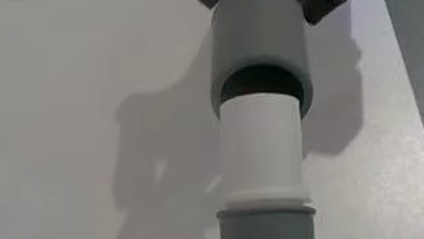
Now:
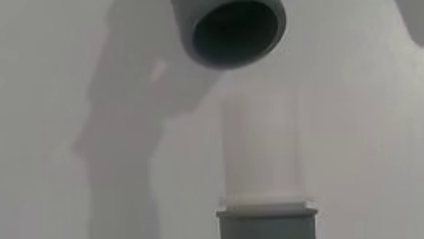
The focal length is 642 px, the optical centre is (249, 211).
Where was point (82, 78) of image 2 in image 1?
[22, 184]
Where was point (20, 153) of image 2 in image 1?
out of view
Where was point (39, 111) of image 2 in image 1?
out of view
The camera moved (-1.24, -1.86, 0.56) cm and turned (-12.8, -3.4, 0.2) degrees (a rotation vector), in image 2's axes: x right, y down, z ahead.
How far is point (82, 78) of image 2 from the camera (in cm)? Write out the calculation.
Same point in image 1: (22, 184)
Lens distortion: small
Without the rotation = (22, 184) rotated by (12.8, 3.4, -0.2) degrees = (57, 39)
Shift in y = 39 - 78 = -39 px
Pixels from centre = 39 - 211 = -172 px
Depth = (focal length * move down - pixels from centre * move ahead) / shift = (642 * (-1.86) - (-172) * 0.56) / (-39) = (-1194.12 - (-96.32)) / (-39) = -1097.8 / (-39) = 28.1 cm
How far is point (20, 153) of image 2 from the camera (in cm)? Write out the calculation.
Same point in image 1: out of view, so can't triangulate
Depth by eye: about 28.0 cm
